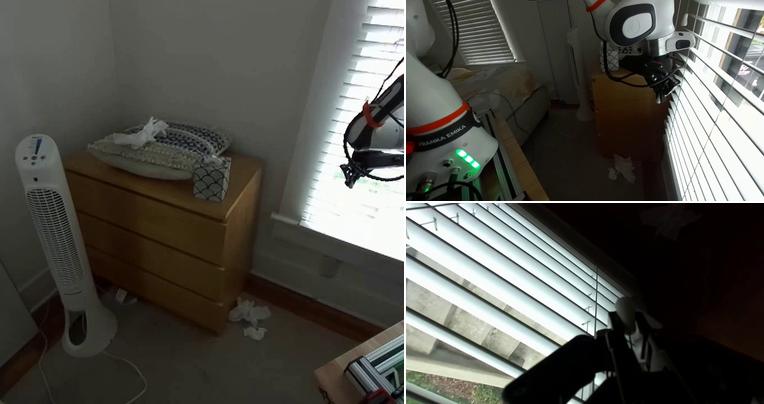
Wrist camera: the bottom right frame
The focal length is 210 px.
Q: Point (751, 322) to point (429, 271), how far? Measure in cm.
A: About 56.0 centimeters.
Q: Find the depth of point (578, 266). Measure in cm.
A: Roughly 37.6 centimeters.
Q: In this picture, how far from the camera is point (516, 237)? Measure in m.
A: It's about 0.314 meters away.
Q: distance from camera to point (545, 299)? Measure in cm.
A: Roughly 26.1 centimeters.
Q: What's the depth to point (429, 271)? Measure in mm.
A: It's about 166 millimeters away.
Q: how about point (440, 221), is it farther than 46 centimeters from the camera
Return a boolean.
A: false
